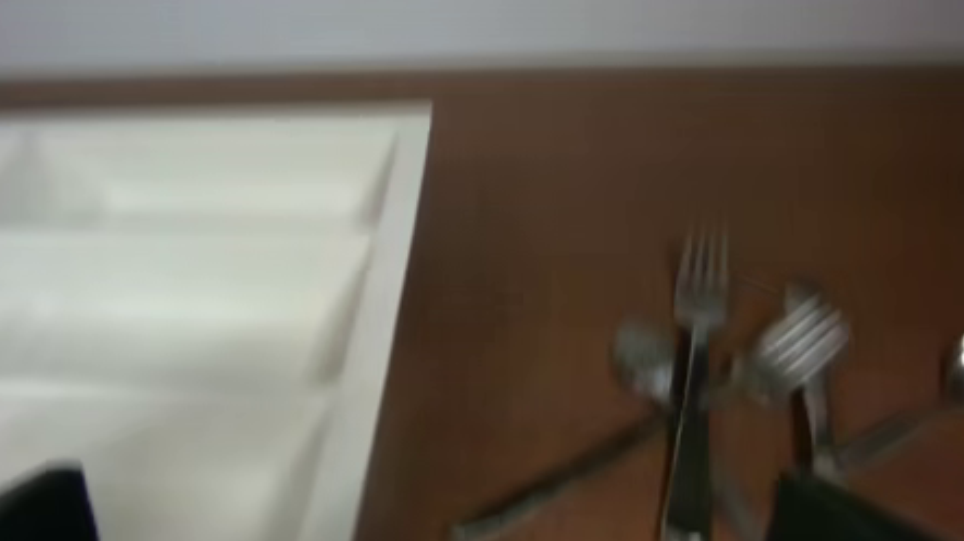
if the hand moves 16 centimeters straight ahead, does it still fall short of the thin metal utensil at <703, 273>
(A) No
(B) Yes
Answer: (B)
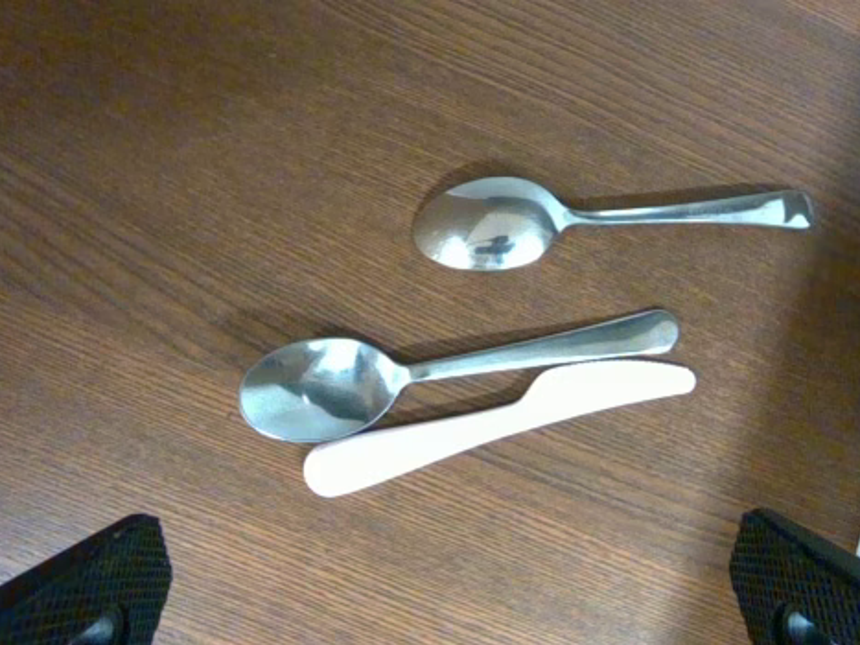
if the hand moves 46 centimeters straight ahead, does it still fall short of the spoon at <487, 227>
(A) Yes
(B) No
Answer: (B)
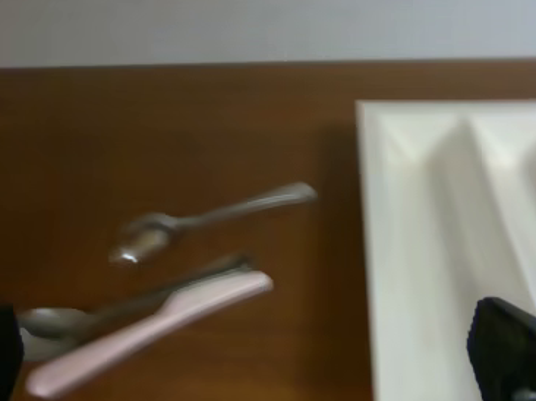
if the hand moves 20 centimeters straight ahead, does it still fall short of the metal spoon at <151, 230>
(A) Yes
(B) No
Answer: (A)
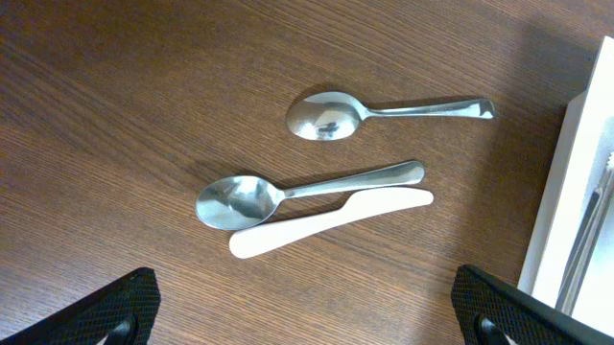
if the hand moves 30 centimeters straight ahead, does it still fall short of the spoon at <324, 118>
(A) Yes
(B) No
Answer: (B)
